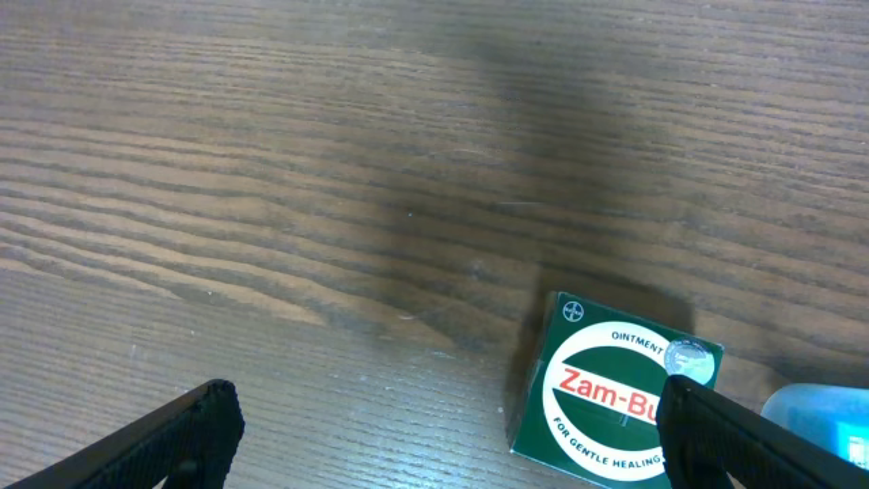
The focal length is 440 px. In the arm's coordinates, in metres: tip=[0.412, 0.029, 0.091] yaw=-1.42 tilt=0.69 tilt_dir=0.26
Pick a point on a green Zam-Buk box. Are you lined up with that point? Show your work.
Green Zam-Buk box: pixel (611, 353)
Spot straight below the gripper: (454, 376)
Error right in the picture ≈ 0.059 m
Error up in the picture ≈ 0.010 m
Picture right, in the arm's axes = (cos(yaw), sin(yaw)) = (cos(-1.42), sin(-1.42)) = (0.150, -0.989)
Picture up, in the arm's axes = (-sin(yaw), cos(yaw)) = (0.989, 0.150)
Move = error right · picture right + error up · picture up = 0.059 · (0.150, -0.989) + 0.010 · (0.989, 0.150) = (0.019, -0.057) m
Target = tip + move = (0.412, 0.029) + (0.019, -0.057) = (0.431, -0.028) m
Distance to move = √(0.019² + (-0.057)²) = 0.060 m
Lined up (within 0.02 m)? 0.060 ≥ 0.02, so no
